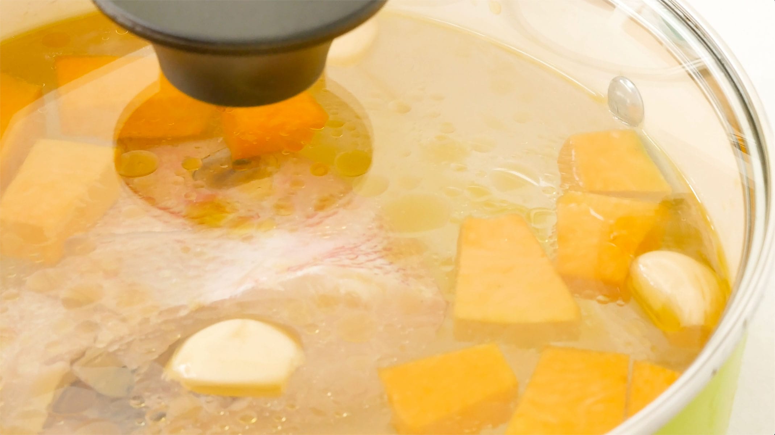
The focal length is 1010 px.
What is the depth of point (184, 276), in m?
0.23
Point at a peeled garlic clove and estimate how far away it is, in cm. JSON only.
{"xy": [236, 359], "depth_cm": 20.8}
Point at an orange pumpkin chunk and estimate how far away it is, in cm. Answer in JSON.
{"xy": [451, 392], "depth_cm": 21.0}
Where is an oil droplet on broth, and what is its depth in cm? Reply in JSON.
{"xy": [417, 212], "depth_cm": 24.0}
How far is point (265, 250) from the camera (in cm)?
23.0
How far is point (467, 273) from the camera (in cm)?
22.6
